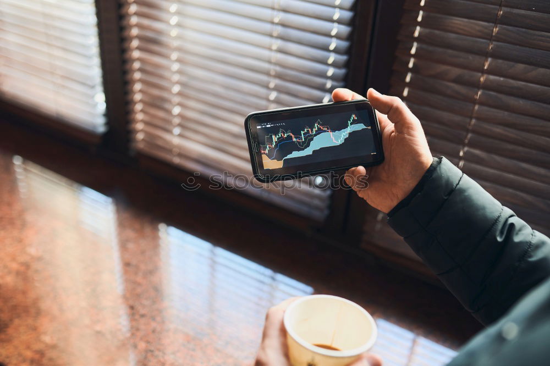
Query: Give me a length estimate for the smartphone at column 313, row 140.
Result: close to 15.2 centimeters
Query: Give me a length estimate for the jacket cuff at column 425, row 198.
Result: close to 9.5 centimeters
Query: Could you tell me whether the smartphone at column 313, row 140 would fit into a gap 3 centimeters wide?
Result: No.
Query: How far is it from the jacket cuff at column 425, row 198 over to the smartphone at column 313, row 140?
Result: It's about 14.7 centimeters.
